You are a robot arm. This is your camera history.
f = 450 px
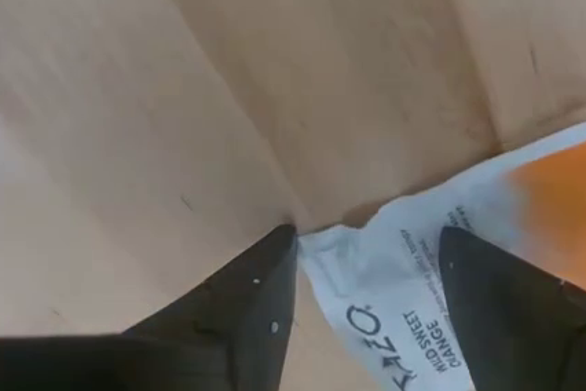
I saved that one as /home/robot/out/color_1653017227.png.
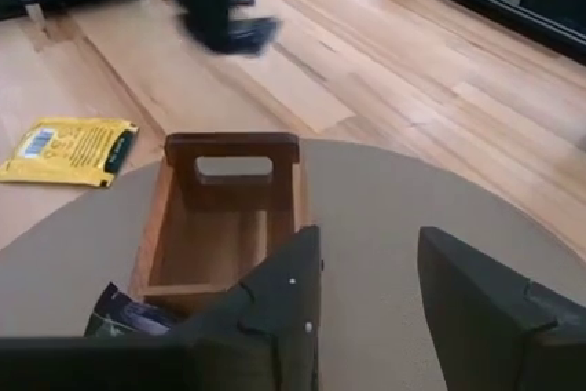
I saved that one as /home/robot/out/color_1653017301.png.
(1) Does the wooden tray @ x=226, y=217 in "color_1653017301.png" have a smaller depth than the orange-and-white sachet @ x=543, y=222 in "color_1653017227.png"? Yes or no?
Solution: no
